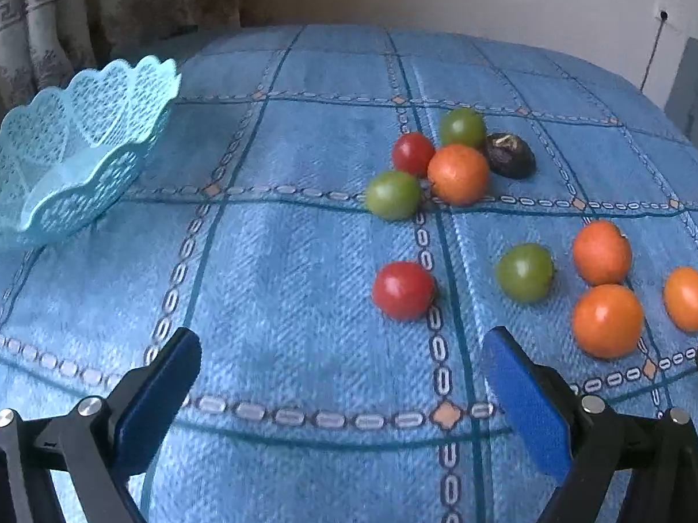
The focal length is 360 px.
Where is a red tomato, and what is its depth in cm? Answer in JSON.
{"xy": [404, 287], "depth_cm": 14.7}
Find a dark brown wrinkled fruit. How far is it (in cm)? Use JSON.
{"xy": [510, 157], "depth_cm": 22.0}
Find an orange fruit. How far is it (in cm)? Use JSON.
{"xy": [609, 311], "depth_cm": 12.3}
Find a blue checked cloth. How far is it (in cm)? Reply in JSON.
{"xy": [340, 456], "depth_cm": 11.6}
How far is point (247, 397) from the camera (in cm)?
13.0
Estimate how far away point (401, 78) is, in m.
0.331
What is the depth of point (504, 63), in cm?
39.4
